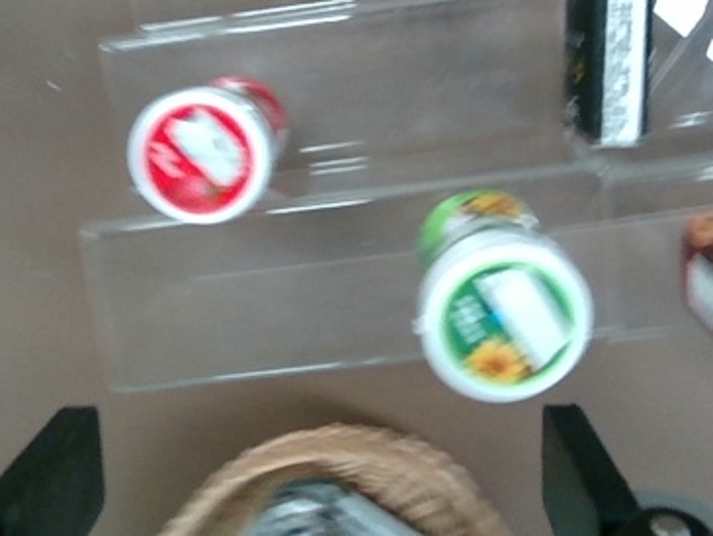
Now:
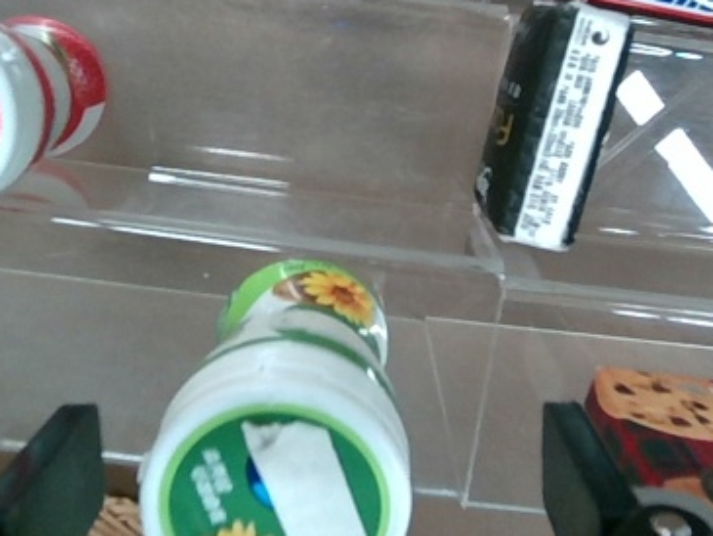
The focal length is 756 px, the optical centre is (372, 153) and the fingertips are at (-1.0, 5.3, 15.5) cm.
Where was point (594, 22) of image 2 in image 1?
out of view
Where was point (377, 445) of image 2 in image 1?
[561, 273]
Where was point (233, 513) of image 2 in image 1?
[486, 331]
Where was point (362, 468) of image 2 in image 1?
[555, 289]
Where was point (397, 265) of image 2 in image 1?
[527, 180]
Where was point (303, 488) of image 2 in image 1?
[524, 305]
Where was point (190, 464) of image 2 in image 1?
[451, 310]
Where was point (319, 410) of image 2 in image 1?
[521, 260]
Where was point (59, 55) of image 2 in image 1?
[253, 99]
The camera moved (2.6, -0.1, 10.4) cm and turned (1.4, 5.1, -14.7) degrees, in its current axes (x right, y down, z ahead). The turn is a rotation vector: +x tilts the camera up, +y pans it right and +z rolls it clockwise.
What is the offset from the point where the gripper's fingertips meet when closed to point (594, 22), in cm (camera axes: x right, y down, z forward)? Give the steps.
Same point in image 1: out of view, so can't triangulate
Depth ≈ 22.5 cm
Right of the camera = (x - centre x) × depth / focal length = (594 - 372) × 22.5 / 756 = 6.6 cm
Down from the camera = (y - centre y) × depth / focal length = (22 - 153) × 22.5 / 756 = -3.9 cm
From the fingertips = (right, down, depth) - fingertips = (6.6, -3.9, 22.5) - (-1.0, 5.3, 15.5) = (7.6, -9.2, 7.0) cm
Would closing now pinch that exact spot? no
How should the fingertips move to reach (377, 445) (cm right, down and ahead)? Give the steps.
Same point in image 1: (561, 273)
Lens distortion: small
With the camera's turn undone = (561, 273) rotated by (-1.4, -5.1, 14.7) degrees = (454, 325)
Parallax in y = 325 - 445 = -120 px
Pixels from centre = 325 - 153 = 172 px
Depth = (focal length × move down - pixels from centre × move ahead) / parallax = (756 × (-0.1) - 172 × 10.4) / (-120) = (-75.6 - 1788.8) / (-120) = -1864.4 / (-120) = 15.5 cm
Right of the camera = (x - centre x) × depth / focal length = (377 - 372) × 15.5 / 756 = 0.1 cm
Down from the camera = (y - centre y) × depth / focal length = (445 - 153) × 15.5 / 756 = 6.0 cm
From the fingertips = (right, down, depth) - fingertips = (0.1, 6.0, 15.5) - (-1.0, 5.3, 15.5) = (1.1, 0.7, 0.0) cm
Would closing now pinch that exact spot? yes
